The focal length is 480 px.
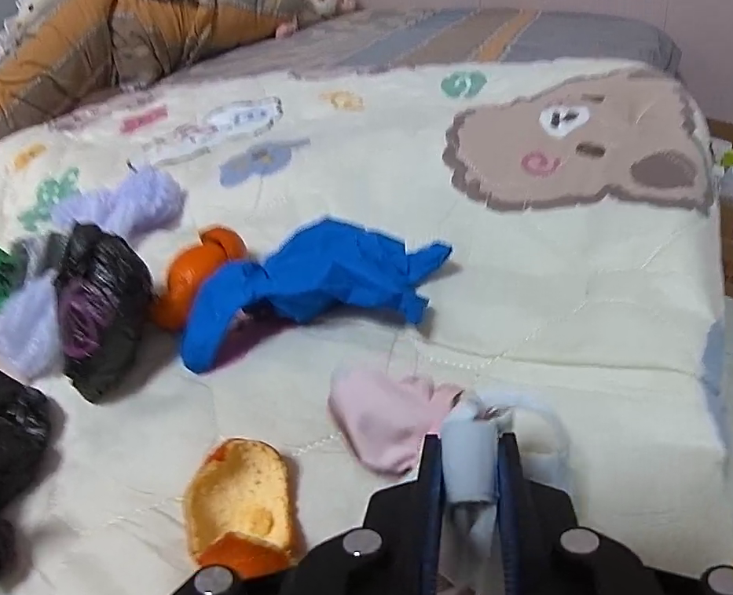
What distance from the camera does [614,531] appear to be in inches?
5.10

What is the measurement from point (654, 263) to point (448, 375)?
4.44 inches

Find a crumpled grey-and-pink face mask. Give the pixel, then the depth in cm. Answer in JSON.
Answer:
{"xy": [467, 459], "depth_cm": 10.9}

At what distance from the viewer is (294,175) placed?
340 millimetres

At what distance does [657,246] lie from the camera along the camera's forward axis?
20.4cm

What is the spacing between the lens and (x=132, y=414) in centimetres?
20.9

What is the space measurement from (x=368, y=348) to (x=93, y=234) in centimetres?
15.7

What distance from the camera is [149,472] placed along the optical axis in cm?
18.0

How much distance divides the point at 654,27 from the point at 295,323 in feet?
4.593

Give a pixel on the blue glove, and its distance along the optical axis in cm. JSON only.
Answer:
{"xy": [318, 280], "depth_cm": 20.4}

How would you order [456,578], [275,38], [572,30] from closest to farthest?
[456,578] < [572,30] < [275,38]

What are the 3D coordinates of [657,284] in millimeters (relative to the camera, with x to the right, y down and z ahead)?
(131, -7, 191)

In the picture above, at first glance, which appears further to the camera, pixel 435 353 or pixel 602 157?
pixel 602 157

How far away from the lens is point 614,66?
38.7 cm

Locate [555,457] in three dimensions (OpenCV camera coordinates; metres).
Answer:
(0.063, 0.055, 0.149)

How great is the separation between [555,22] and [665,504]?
130.7 centimetres

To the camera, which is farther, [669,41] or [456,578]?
[669,41]

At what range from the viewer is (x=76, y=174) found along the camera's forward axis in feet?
1.534

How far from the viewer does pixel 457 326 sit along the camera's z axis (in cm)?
21.2
